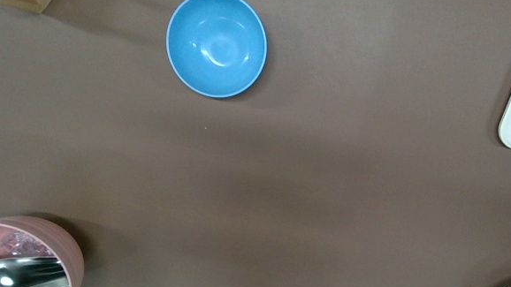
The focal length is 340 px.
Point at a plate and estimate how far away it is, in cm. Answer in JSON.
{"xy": [217, 39], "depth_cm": 48.2}
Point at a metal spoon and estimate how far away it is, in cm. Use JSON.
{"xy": [28, 277], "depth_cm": 55.7}
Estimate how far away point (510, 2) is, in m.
0.47
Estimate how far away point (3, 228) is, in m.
0.56
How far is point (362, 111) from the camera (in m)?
0.52
